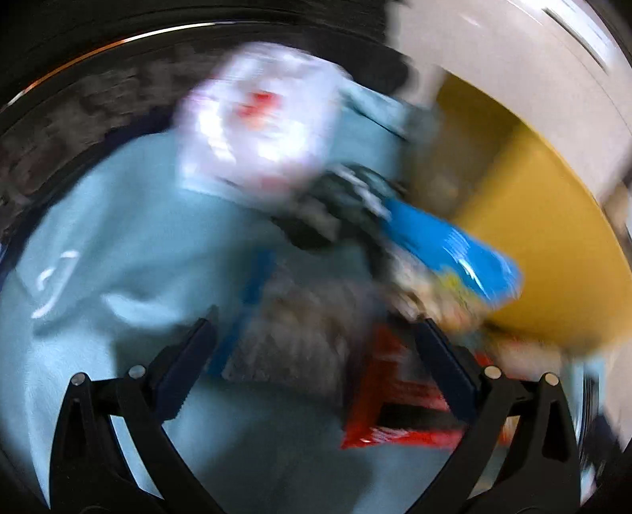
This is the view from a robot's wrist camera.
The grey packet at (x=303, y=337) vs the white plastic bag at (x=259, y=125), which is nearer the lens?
The grey packet.
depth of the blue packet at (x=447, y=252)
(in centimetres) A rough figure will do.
About 9 centimetres.
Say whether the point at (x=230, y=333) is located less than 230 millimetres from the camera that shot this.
Yes.
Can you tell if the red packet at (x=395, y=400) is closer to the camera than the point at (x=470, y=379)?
No.
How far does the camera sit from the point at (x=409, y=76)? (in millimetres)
About 259 millimetres.
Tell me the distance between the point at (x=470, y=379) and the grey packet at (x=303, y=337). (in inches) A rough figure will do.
About 3 inches.
